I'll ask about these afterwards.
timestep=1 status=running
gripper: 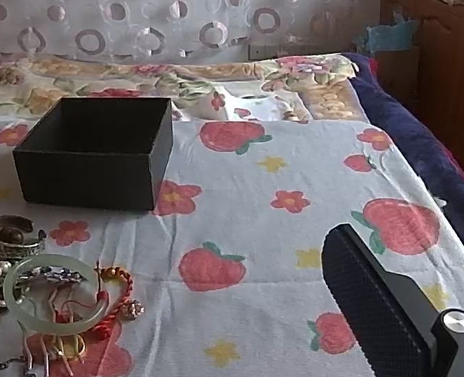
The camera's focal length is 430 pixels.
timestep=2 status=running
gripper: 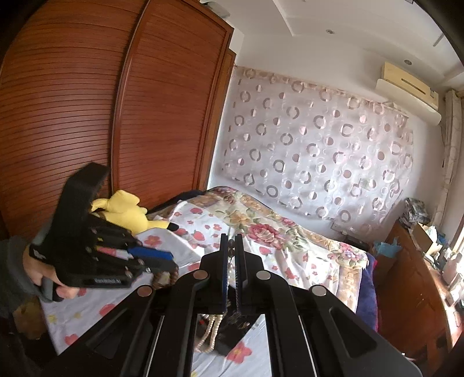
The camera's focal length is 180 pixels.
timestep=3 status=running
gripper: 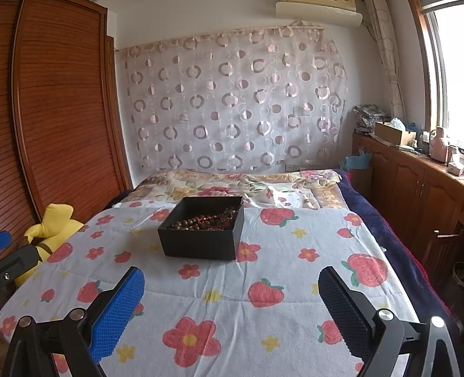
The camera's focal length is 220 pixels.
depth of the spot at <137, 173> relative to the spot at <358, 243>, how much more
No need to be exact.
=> 2.0 meters
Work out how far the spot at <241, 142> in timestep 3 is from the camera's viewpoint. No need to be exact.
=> 2.2 meters
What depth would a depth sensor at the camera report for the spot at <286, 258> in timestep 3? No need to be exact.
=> 0.3 meters
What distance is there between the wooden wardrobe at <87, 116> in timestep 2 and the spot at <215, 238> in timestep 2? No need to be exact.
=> 0.9 meters
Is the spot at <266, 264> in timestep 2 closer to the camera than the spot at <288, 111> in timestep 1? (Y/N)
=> Y
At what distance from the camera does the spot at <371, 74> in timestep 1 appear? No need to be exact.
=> 1.4 meters
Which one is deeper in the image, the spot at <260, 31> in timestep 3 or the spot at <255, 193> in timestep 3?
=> The spot at <260, 31> in timestep 3
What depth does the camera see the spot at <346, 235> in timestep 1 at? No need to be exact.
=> 0.1 meters
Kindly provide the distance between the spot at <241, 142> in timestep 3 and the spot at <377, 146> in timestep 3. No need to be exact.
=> 1.3 meters
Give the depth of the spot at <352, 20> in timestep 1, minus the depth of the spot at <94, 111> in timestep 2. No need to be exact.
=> 1.6 meters
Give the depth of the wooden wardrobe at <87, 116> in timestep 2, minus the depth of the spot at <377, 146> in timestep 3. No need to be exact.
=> -1.0 meters
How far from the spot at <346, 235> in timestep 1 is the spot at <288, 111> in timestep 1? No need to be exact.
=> 1.1 meters
